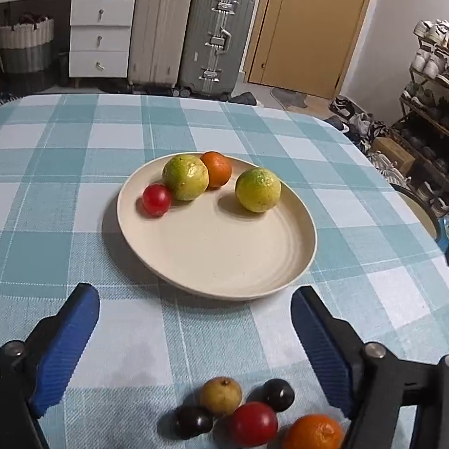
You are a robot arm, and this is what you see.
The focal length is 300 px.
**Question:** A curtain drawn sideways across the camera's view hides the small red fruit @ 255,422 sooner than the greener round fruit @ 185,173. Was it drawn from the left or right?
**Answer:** right

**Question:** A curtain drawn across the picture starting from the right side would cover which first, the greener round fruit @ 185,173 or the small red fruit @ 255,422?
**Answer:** the small red fruit

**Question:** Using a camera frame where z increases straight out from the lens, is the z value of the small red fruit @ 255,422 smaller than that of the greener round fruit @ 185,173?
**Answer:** yes

